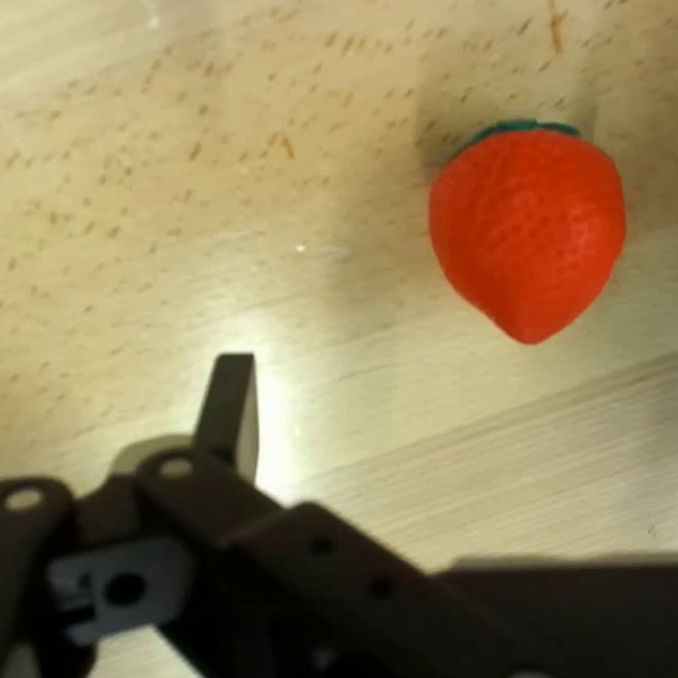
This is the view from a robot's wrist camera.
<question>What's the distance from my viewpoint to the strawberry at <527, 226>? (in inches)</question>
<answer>6.4 in</answer>
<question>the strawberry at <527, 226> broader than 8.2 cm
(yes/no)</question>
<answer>no</answer>
